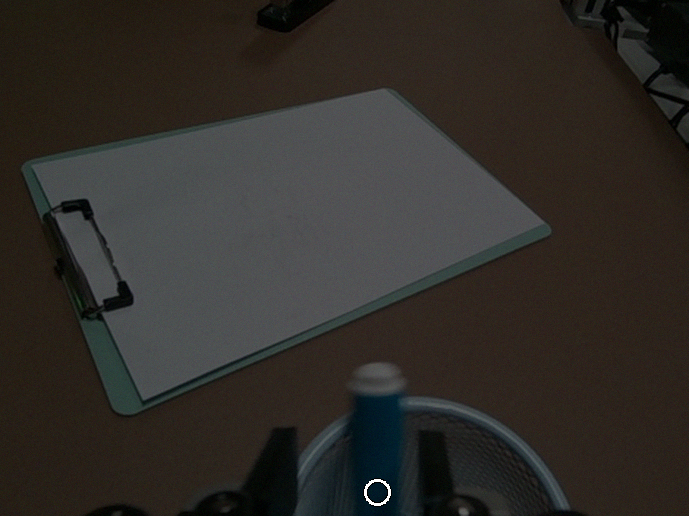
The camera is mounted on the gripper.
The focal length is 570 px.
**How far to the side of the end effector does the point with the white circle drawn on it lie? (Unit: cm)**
0.5 cm to the right.

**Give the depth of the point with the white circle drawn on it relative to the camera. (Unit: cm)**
14.4 cm.

